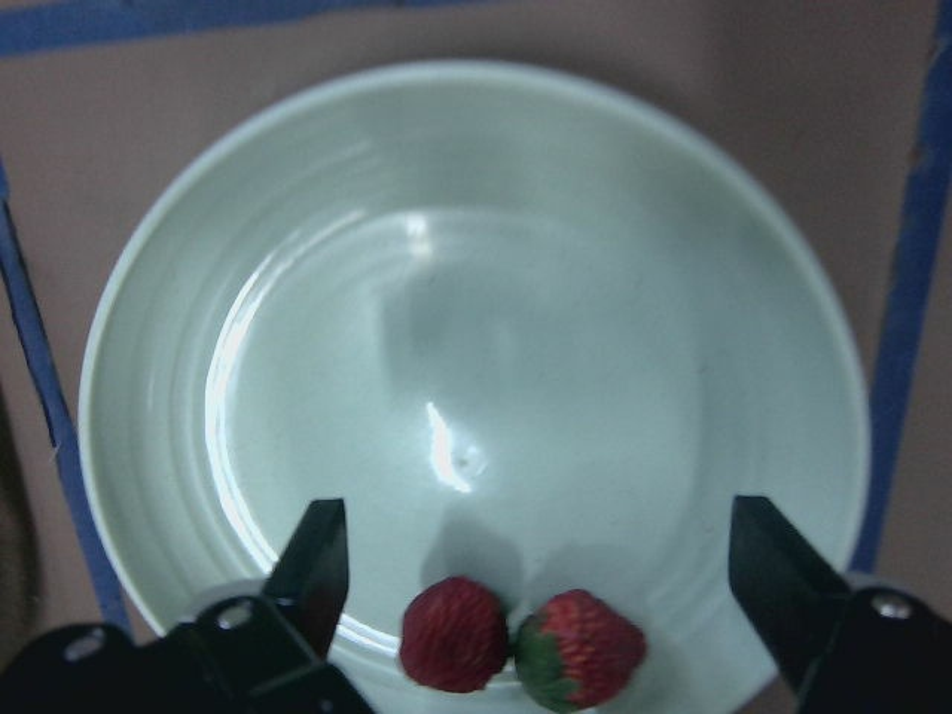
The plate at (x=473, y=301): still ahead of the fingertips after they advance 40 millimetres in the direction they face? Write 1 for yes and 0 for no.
0
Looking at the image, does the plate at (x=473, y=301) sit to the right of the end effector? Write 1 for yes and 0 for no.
0
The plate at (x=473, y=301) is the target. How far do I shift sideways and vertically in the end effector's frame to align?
left by 16 millimetres, up by 47 millimetres
